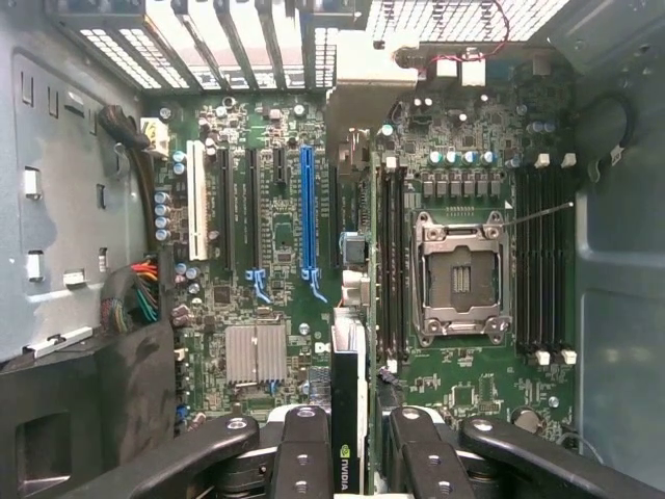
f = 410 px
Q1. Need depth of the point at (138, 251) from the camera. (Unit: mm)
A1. 290 mm

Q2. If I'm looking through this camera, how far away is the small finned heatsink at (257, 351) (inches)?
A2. 12.1 in

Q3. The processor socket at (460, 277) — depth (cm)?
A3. 31.2 cm

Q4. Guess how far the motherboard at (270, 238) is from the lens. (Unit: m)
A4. 0.309 m

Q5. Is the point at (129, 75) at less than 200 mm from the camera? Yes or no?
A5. no

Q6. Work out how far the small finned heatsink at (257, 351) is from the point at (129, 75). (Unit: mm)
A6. 210 mm

